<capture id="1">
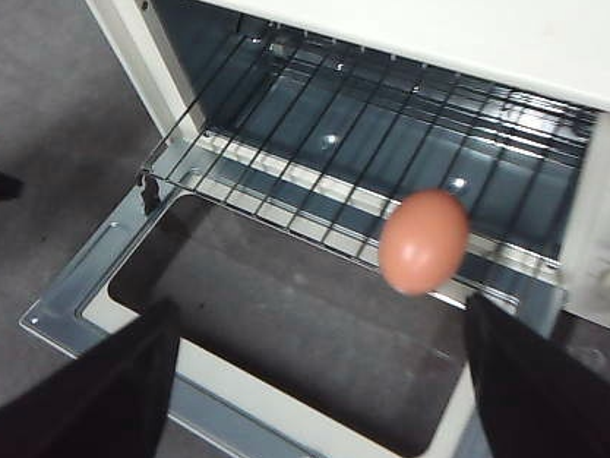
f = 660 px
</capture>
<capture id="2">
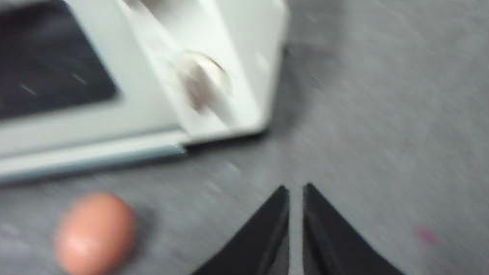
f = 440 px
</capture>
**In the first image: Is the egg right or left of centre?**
right

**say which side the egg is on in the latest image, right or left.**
left

